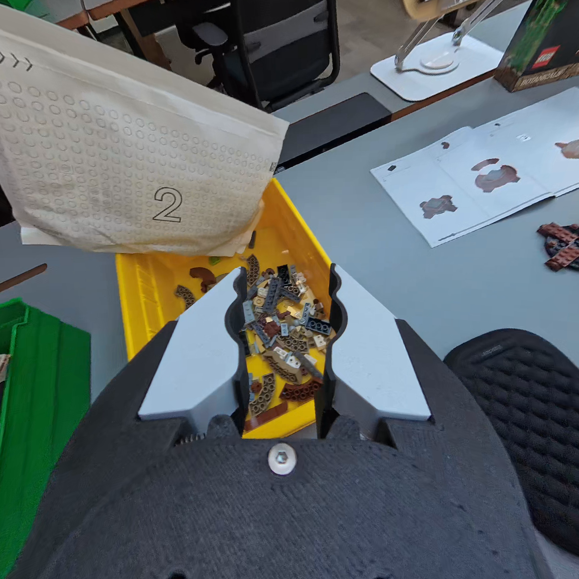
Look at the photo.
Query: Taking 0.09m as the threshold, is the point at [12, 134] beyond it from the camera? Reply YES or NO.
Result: YES.
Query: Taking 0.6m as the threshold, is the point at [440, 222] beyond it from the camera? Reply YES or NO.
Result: NO.
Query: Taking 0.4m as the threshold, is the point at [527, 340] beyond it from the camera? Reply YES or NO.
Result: NO.
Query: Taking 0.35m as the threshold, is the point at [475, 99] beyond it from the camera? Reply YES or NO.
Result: YES.
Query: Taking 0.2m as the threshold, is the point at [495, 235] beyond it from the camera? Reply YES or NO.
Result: YES.
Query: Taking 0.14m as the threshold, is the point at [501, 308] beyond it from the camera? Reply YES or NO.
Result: YES.
